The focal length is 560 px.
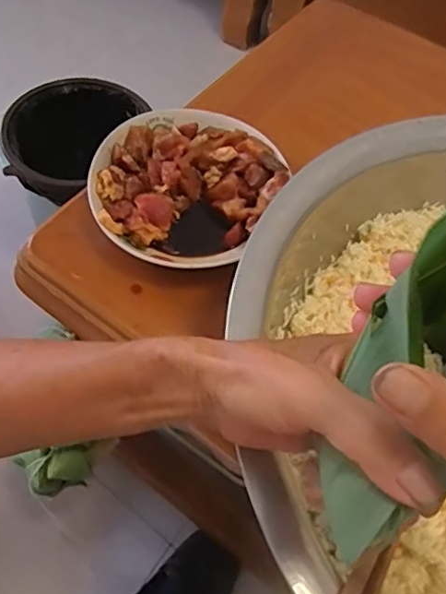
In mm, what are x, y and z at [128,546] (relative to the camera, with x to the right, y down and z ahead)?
(-131, 336, 809)

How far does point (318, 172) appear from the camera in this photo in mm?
400

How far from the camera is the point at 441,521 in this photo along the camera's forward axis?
1.094 ft

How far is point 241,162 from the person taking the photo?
49.1 centimetres

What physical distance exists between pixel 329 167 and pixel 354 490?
0.832 ft

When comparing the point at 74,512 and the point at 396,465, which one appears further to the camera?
the point at 74,512

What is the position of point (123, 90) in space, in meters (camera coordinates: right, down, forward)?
(-0.162, -0.333, 0.856)

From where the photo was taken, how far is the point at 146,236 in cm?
46.1

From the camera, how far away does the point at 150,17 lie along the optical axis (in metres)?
1.409

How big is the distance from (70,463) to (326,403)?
0.463 meters

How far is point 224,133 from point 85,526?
0.596 metres

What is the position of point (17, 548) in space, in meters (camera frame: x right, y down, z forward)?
(-0.285, 0.341, 0.809)

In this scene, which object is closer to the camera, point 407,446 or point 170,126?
point 407,446

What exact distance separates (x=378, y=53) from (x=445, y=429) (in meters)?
0.585

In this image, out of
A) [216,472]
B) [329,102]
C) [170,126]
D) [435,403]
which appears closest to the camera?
[435,403]

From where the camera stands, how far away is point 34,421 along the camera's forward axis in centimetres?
28.2

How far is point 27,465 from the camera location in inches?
24.88

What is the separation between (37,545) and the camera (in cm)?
81.2

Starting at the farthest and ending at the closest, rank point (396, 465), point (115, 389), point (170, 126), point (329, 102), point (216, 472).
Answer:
point (216, 472) → point (329, 102) → point (170, 126) → point (115, 389) → point (396, 465)

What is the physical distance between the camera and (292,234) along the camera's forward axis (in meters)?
0.380

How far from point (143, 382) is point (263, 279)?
0.401 ft

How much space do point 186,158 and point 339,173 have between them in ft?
0.480

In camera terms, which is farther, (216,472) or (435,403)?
(216,472)
